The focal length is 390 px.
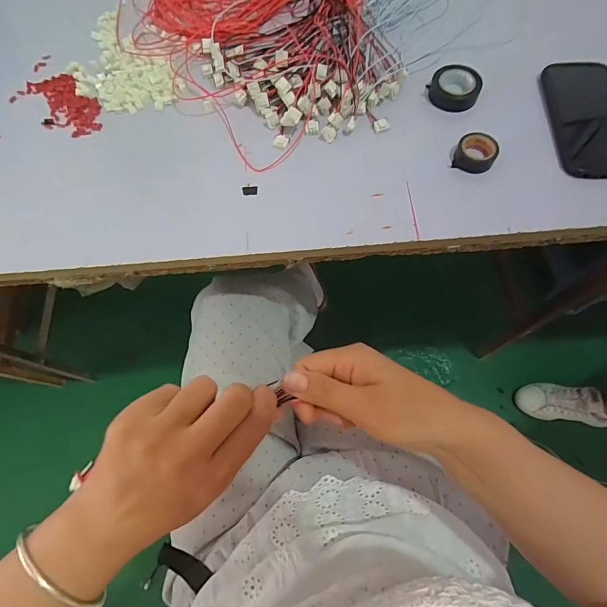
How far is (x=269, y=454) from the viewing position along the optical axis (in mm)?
494

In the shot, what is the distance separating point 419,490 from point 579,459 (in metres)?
0.909

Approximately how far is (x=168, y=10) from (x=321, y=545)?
0.723 meters

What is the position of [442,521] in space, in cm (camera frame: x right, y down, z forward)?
(14.6, 22.8, 40.5)

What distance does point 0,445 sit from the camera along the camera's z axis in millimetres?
1238

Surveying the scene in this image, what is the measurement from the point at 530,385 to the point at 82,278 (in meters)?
1.180

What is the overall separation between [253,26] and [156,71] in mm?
150

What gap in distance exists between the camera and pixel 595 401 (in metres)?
1.033

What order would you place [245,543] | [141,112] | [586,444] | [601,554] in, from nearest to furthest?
[601,554] < [245,543] < [141,112] < [586,444]

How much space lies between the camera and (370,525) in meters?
0.384

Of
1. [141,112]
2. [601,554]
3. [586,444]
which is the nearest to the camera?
[601,554]

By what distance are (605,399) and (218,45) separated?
1.209 metres

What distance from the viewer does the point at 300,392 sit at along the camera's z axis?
0.272 m

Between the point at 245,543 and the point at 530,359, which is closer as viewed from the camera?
the point at 245,543

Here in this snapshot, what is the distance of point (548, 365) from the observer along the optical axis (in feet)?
3.704

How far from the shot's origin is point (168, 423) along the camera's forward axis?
0.227 meters

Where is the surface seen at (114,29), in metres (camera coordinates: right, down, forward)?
(-0.274, -0.397, 0.561)

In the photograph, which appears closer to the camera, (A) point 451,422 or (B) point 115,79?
(A) point 451,422

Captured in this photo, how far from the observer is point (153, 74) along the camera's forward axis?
1.704 feet

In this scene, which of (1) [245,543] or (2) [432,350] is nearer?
(1) [245,543]

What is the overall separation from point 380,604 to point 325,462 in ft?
0.779

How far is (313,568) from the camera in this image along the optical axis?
34.3 centimetres

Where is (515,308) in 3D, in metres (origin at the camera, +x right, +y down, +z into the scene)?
(0.603, 0.015, 1.102)
